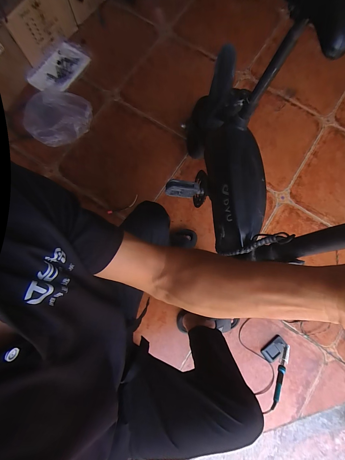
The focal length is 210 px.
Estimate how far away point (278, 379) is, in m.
0.766
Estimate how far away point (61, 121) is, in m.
0.978
